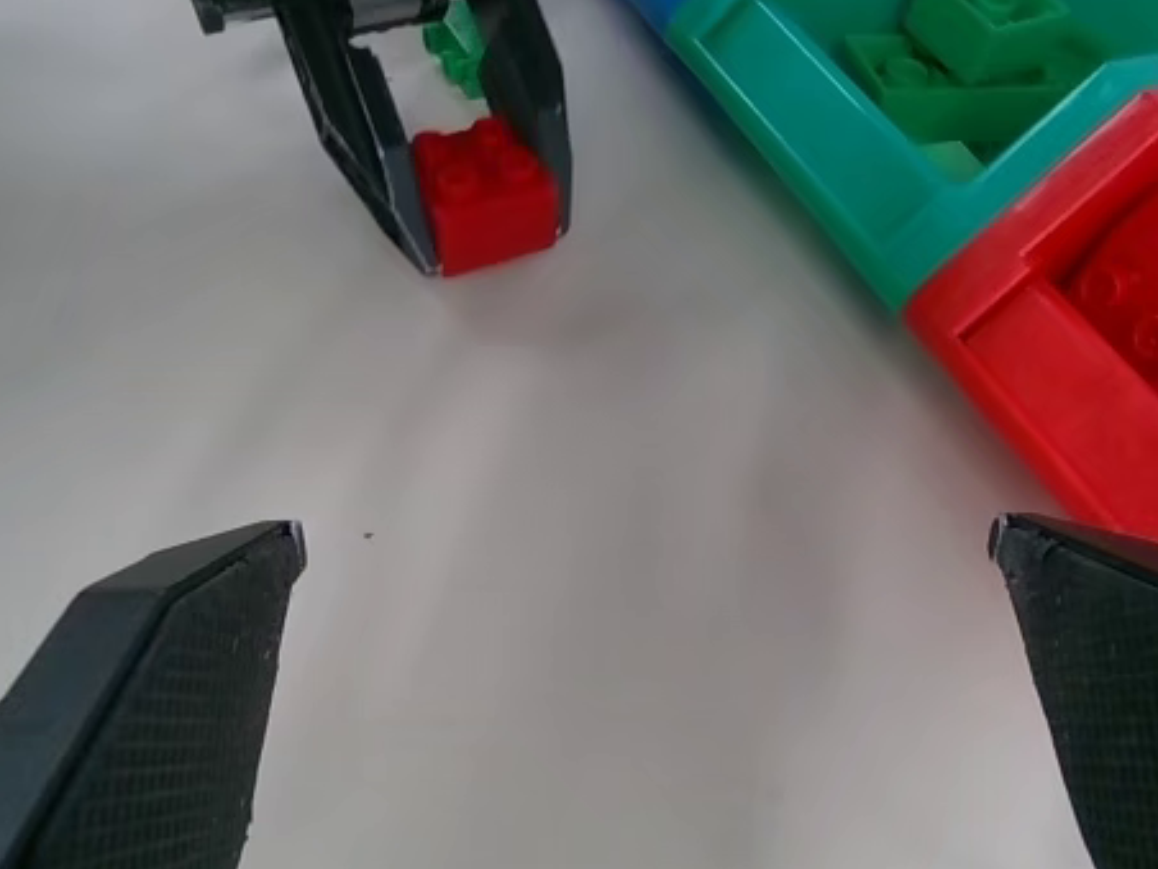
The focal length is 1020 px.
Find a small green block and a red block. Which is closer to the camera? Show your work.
Small green block: at (982, 14), depth ≈ 29.1 cm
Red block: at (493, 193), depth ≈ 25.1 cm
Depths: 25.1 < 29.1
Closer to the camera: red block
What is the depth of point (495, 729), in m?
0.20
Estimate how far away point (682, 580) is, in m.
0.22
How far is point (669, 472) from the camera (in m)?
0.24
